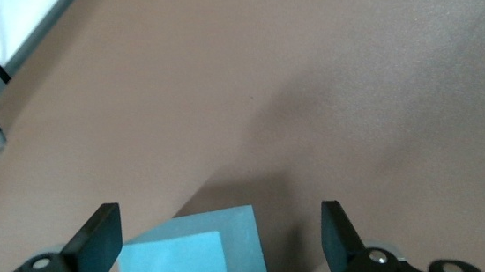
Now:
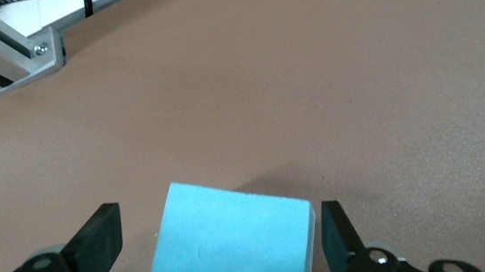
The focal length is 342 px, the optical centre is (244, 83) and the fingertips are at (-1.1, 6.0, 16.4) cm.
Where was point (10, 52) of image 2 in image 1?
out of view
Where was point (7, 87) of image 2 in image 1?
out of view
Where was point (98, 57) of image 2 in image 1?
[31, 124]
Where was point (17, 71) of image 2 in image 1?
out of view
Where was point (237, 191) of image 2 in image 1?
[189, 212]
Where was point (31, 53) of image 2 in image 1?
out of view
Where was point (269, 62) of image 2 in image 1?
[176, 81]
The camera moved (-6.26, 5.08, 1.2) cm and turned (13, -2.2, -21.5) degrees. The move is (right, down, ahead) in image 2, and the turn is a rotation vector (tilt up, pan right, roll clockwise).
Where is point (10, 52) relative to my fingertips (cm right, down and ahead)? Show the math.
Same point in image 1: out of view, so can't triangulate
Estimated depth ≈ 24.7 cm
Right of the camera ≈ -17.1 cm
Down from the camera ≈ -2.3 cm
From the fingertips = (right, down, depth) − fingertips = (-17.1, -2.3, 24.7) − (-1.1, 6.0, 16.4) = (-16.0, -8.3, 8.3) cm
If I closed now, would that point be between the fingertips? no
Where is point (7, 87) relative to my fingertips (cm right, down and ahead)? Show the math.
Same point in image 1: out of view, so can't triangulate
Estimated depth ≈ 26.1 cm
Right of the camera ≈ -18.3 cm
Down from the camera ≈ 0.3 cm
From the fingertips = (right, down, depth) − fingertips = (-18.3, 0.3, 26.1) − (-1.1, 6.0, 16.4) = (-17.2, -5.7, 9.7) cm
If I closed now, would that point be between the fingertips? no
